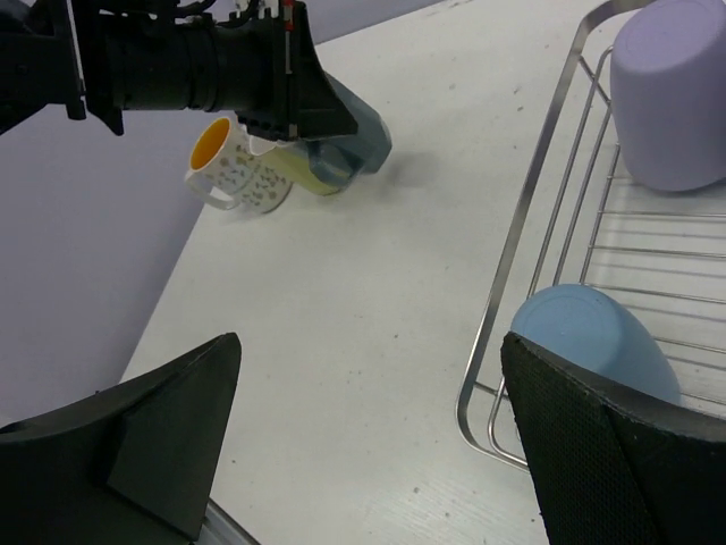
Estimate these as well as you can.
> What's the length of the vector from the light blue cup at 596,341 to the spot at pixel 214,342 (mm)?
162
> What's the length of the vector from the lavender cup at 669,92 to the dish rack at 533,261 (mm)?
166
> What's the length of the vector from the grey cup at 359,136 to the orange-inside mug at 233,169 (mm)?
232
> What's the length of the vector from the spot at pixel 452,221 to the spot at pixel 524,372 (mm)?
335
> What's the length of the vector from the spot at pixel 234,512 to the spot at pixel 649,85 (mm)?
515
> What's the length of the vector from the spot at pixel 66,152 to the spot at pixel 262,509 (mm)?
602
